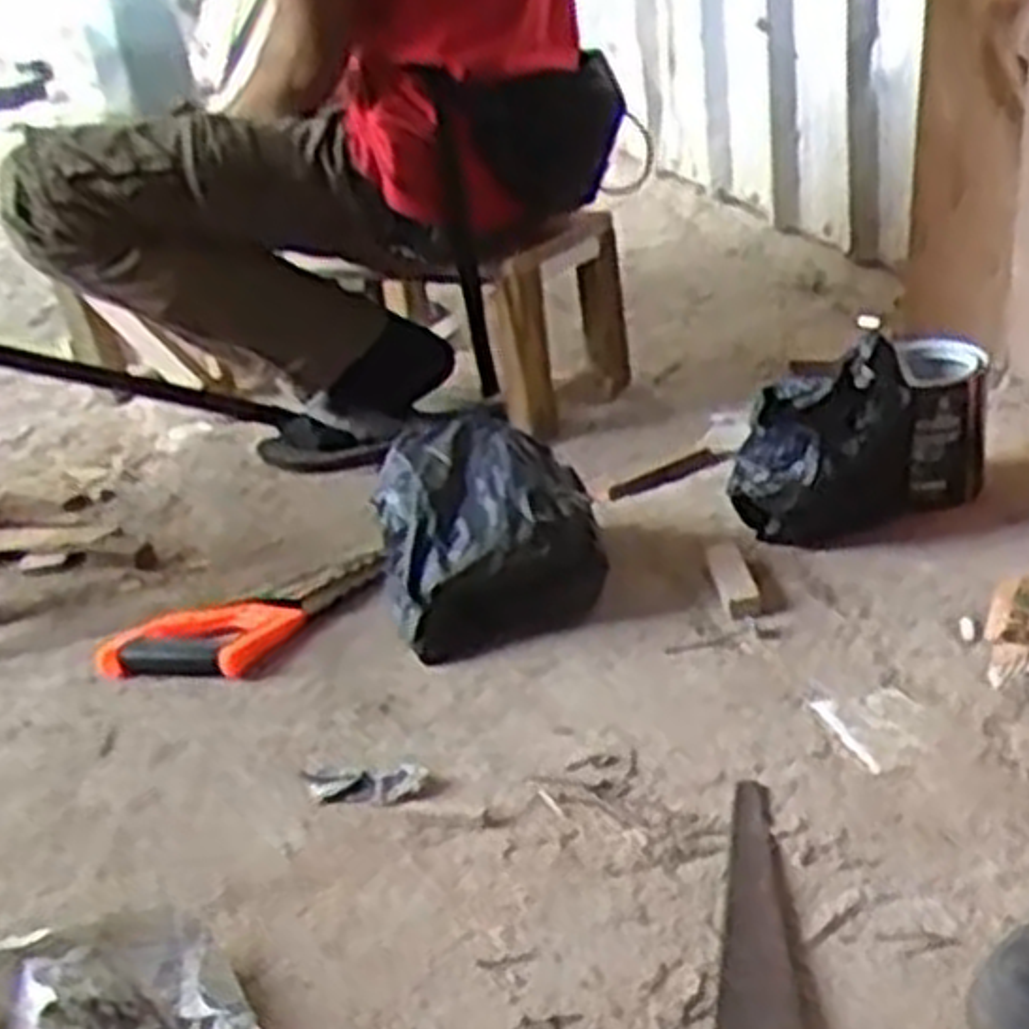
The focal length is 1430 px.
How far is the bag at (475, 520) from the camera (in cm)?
121.2
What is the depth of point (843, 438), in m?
1.200
